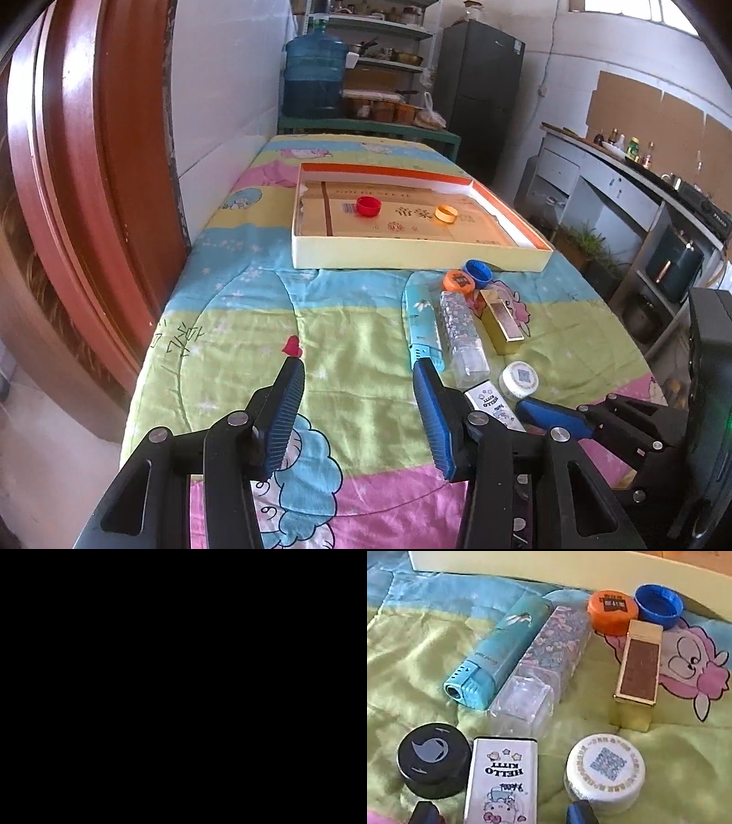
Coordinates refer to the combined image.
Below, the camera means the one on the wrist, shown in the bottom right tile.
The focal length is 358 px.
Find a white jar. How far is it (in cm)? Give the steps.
Position in the image: (605, 774)
Edge pixels: (567, 758), (643, 783)
Apparent size = sqrt((643 - 567)**2 + (783 - 758)**2) = 80 px
Actual size ~ 3.0 cm
Depth = focal length * actual size / apparent size = 358 * 3.0 / 80 = 13.4 cm
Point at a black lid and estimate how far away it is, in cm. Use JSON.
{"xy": [432, 759], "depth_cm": 13.3}
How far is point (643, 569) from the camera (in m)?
0.195
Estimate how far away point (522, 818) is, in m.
0.117
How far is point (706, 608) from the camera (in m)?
0.200
